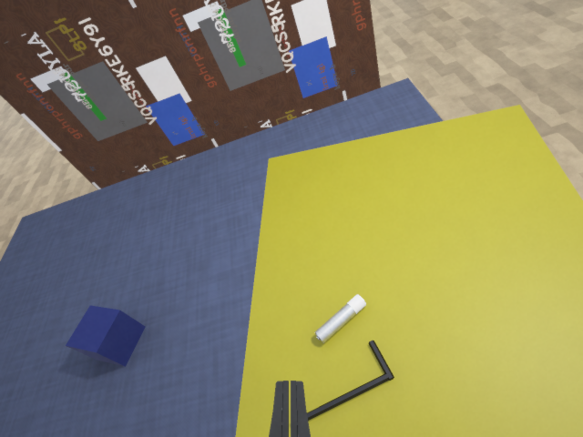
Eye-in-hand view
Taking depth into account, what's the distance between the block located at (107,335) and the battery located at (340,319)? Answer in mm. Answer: 189 millimetres
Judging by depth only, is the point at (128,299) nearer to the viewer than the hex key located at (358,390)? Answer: nope
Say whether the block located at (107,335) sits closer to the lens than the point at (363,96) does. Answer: yep
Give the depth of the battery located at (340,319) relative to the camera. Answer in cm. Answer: 26.3 centimetres
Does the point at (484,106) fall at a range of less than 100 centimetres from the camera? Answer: nope
